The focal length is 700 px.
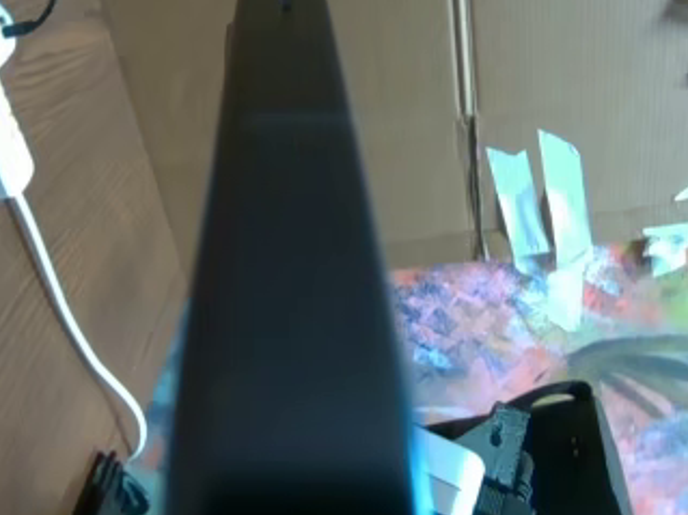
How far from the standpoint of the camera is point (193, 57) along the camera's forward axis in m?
0.895

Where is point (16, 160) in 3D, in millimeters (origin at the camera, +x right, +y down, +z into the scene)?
(-271, -80, 560)

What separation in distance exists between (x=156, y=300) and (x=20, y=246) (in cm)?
32.6

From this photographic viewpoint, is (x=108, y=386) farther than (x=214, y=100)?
No

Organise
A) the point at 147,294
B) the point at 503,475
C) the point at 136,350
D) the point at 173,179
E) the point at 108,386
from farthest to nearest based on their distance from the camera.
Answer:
1. the point at 173,179
2. the point at 147,294
3. the point at 136,350
4. the point at 108,386
5. the point at 503,475

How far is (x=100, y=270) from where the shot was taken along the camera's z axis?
2.466ft

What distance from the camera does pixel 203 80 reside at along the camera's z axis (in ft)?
2.986

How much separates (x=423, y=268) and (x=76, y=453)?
0.569 meters

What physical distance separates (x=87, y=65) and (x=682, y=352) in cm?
95.8

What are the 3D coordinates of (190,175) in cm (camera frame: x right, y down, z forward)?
(-21.7, -11.5, 97.7)

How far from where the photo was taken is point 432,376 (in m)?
1.150

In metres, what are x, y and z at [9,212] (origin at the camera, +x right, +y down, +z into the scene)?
(-0.290, -0.039, 0.587)

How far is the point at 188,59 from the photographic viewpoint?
89.6cm

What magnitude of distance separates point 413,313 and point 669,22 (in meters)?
0.514

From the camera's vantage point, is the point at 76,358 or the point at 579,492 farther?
the point at 76,358

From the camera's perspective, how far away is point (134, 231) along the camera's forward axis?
867mm

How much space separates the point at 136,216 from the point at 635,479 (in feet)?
3.181

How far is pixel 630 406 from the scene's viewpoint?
1178 millimetres

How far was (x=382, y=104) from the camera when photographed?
920mm

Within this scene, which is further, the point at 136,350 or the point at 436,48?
the point at 436,48

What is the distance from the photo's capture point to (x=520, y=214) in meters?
0.998

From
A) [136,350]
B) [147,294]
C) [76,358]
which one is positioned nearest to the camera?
[76,358]

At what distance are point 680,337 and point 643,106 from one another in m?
0.388
